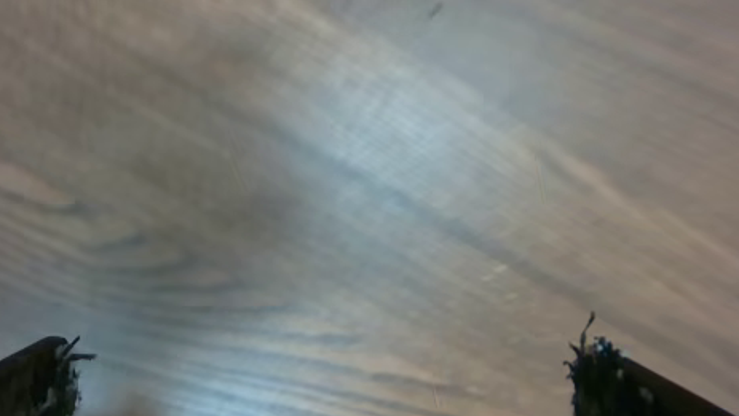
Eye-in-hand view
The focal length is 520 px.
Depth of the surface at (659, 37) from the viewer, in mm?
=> around 336 millimeters
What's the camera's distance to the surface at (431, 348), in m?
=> around 0.332 meters
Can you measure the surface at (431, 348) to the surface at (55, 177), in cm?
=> around 24.5 centimeters
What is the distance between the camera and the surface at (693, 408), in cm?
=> around 7.3 centimeters
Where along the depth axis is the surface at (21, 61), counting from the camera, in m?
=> around 0.264 meters
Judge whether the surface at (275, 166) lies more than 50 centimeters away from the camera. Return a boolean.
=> false
